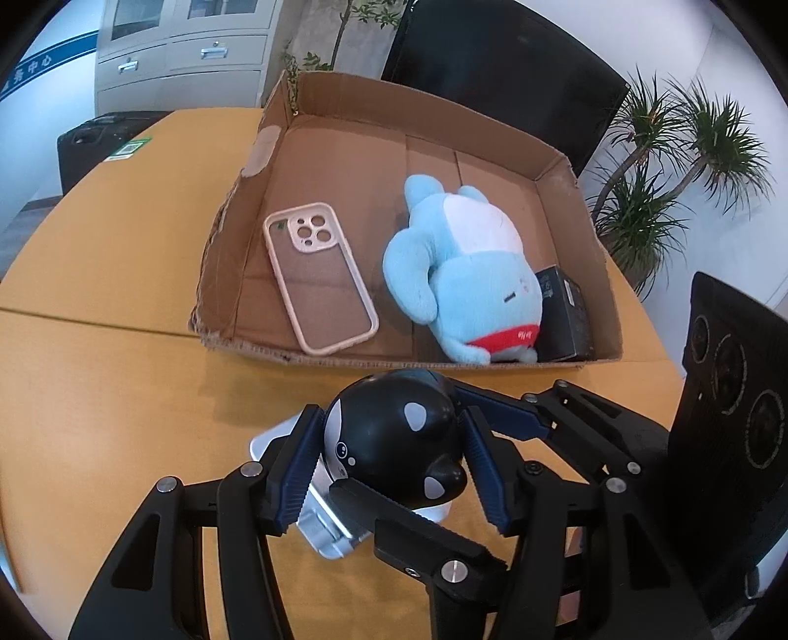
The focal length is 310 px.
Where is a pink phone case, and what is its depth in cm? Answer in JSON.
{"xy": [320, 276], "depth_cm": 28.7}
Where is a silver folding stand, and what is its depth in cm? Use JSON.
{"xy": [325, 531], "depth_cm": 16.8}
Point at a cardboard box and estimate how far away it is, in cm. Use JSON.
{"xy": [255, 163], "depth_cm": 22.8}
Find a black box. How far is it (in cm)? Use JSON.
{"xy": [566, 315], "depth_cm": 27.9}
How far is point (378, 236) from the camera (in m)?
0.32
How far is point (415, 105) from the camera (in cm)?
35.1
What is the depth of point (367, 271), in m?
0.31
